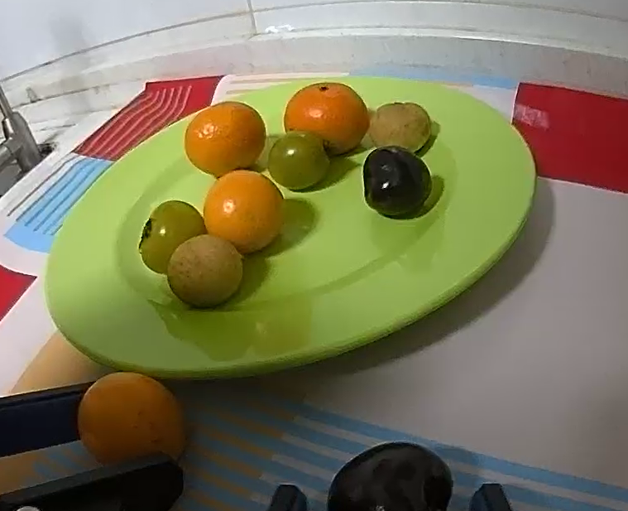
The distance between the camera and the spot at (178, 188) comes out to 0.256 m.
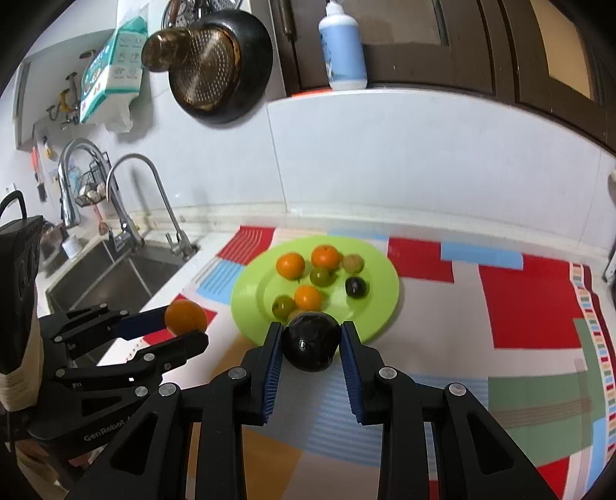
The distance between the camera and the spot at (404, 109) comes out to 0.249 m.
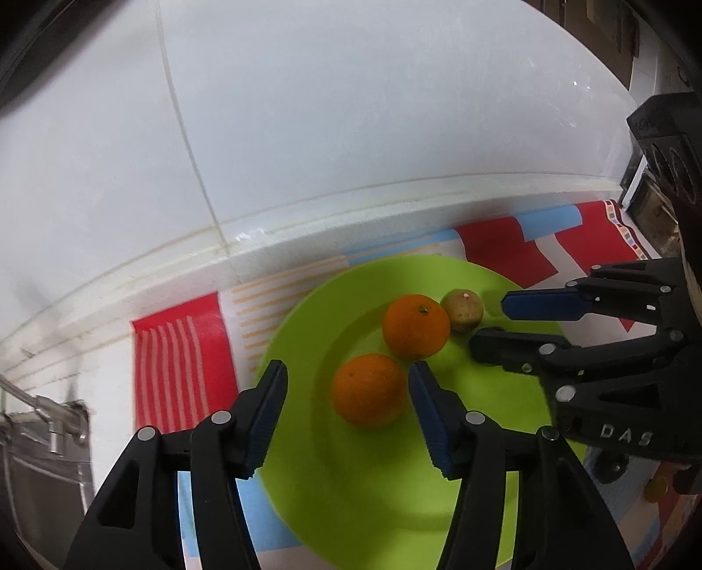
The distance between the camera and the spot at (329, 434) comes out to 0.134 m.
